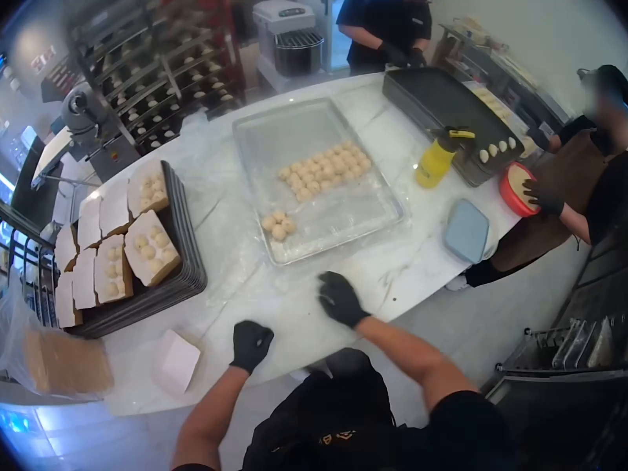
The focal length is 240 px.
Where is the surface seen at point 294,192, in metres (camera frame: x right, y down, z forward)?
(-0.056, -0.123, 0.686)

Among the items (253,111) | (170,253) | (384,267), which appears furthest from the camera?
(253,111)

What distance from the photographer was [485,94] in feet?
3.11

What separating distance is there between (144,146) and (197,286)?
814mm

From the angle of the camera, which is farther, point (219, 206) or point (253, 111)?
point (253, 111)

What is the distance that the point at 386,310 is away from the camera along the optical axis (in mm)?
602

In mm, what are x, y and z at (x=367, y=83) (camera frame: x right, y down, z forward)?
(239, -680, 908)

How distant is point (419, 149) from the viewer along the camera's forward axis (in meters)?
0.81

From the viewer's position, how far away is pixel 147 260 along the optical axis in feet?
1.60

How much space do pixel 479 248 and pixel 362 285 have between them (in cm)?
40.0

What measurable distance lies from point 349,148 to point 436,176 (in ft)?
0.95

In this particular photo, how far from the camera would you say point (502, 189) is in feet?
2.30

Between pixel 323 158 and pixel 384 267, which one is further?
pixel 323 158

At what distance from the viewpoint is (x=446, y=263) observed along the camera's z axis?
61.8cm

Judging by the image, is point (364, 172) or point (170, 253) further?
point (364, 172)

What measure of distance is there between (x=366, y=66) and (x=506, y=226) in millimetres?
1081

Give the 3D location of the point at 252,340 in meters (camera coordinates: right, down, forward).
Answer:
(-0.150, 0.256, 0.532)

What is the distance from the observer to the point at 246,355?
51.0 centimetres

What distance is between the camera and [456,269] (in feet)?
2.01

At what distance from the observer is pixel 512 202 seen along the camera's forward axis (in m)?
0.66

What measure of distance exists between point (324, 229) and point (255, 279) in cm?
22.4

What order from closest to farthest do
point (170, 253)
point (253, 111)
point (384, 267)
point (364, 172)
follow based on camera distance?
1. point (170, 253)
2. point (384, 267)
3. point (364, 172)
4. point (253, 111)

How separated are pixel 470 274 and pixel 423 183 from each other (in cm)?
75.7
